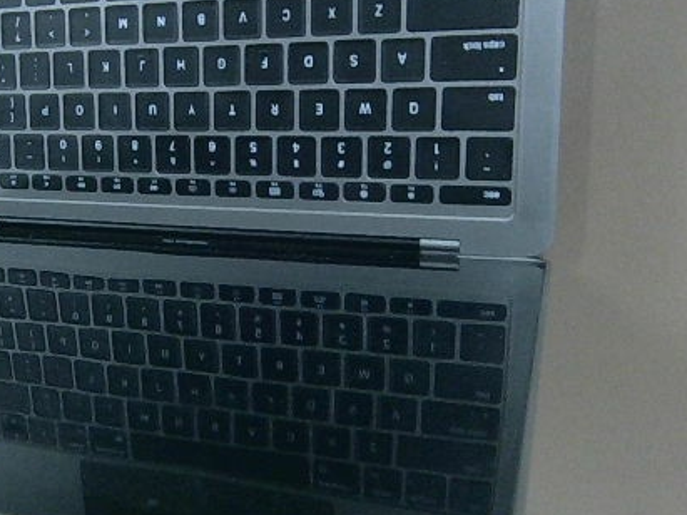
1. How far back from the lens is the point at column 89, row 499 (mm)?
That's 131 mm.
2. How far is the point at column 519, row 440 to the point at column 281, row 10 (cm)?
Estimated: 21.2 cm.
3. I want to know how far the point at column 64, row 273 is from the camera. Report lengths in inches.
Approximately 11.2 in.
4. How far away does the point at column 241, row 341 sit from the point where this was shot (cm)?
It's roughly 20.9 cm from the lens.
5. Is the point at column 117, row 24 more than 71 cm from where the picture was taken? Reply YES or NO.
NO.
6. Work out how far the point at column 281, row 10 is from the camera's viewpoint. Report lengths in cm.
30.8 cm from the camera.
